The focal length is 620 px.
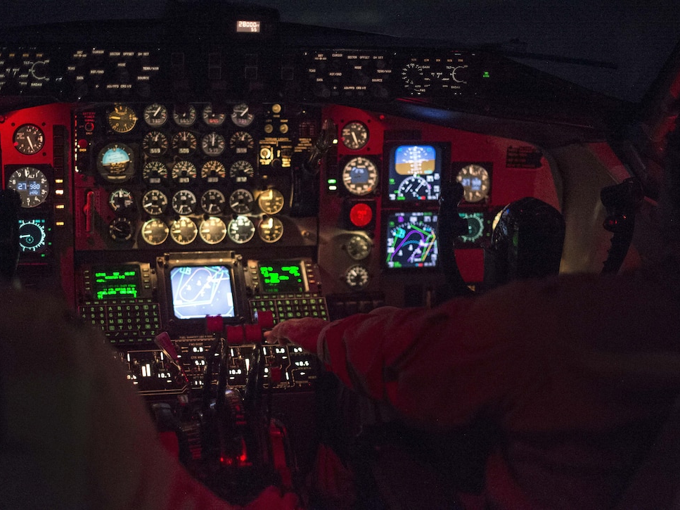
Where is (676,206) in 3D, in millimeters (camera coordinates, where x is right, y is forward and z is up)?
(611, 1135, 88)

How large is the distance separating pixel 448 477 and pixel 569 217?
71.5 inches

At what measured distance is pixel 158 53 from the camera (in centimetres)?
283

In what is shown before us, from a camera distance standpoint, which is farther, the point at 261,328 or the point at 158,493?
the point at 261,328

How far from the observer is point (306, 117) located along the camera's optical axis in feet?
11.0

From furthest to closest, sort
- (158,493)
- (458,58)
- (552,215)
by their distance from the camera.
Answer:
(458,58), (552,215), (158,493)

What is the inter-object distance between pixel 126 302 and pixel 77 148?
2.73ft

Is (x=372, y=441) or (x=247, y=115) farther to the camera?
(x=247, y=115)

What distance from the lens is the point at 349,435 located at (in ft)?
9.21

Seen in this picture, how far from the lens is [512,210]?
1980mm

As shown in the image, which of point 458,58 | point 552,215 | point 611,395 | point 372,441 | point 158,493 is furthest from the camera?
point 458,58

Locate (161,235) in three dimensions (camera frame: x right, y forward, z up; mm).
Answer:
(-952, 3305, 105)

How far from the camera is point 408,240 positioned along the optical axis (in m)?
3.54

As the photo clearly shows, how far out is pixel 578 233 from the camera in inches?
137

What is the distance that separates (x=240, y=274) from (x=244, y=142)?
2.33ft

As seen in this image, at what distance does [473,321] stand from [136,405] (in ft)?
1.65

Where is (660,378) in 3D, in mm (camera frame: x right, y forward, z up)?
(493, 962, -190)

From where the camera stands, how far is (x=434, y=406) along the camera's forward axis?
3.29 ft

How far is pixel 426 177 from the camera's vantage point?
3515 mm

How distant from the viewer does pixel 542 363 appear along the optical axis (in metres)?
0.94

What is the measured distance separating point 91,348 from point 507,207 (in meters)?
1.61

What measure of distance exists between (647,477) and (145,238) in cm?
275
